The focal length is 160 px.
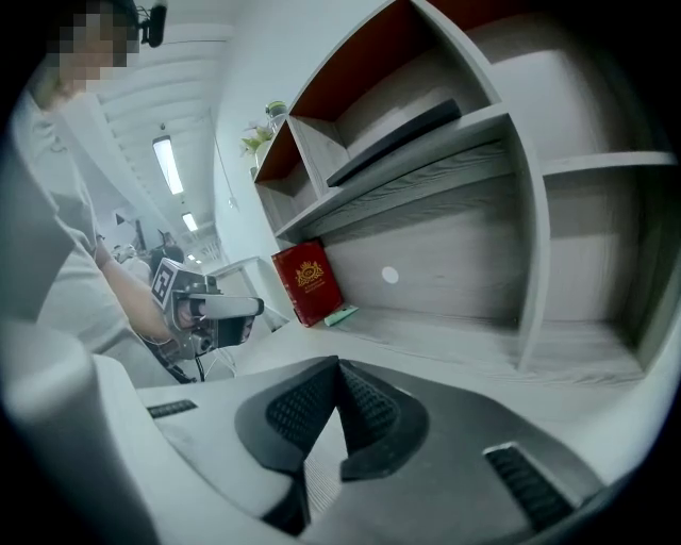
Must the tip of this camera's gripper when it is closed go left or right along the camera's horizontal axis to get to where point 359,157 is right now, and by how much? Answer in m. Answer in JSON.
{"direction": "right", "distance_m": 0.031}

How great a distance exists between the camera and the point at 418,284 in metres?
0.361

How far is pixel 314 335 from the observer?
1.557 ft

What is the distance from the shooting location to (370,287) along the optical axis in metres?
0.480

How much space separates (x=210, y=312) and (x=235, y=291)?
726 millimetres

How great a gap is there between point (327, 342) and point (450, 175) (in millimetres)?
470

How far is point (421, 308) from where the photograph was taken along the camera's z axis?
1.240 ft

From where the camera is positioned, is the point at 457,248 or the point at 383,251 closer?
the point at 457,248

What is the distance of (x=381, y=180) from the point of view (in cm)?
25.9

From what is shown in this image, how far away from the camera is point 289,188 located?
1.800 ft

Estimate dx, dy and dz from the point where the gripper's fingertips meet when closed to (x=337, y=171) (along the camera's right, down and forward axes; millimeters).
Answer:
(4, -200, 109)

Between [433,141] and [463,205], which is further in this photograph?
[463,205]

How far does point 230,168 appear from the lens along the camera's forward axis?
102.6 centimetres

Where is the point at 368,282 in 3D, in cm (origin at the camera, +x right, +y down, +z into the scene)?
(8.6, 3.4, 47.7)

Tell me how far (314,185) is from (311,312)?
0.395 meters

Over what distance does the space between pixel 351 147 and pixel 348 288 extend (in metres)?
0.425

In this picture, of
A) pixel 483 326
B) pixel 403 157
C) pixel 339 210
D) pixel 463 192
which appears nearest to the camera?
pixel 403 157

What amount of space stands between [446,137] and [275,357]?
0.599 meters

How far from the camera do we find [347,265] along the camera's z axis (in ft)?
1.688

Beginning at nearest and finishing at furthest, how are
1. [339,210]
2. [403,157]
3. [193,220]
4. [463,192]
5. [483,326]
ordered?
[403,157]
[463,192]
[483,326]
[339,210]
[193,220]

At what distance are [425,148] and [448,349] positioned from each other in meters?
0.337

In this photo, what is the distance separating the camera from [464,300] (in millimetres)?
291

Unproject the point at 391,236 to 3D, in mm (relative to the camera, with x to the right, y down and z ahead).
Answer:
(119, -81, 362)

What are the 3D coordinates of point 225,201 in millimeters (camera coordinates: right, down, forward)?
(-1333, -806, 1546)

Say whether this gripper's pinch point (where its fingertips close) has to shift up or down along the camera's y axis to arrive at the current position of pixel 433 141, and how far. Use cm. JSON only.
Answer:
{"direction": "up", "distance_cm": 19.8}

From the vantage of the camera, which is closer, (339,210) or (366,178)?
(366,178)

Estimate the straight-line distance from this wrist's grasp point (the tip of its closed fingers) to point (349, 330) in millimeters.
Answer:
353
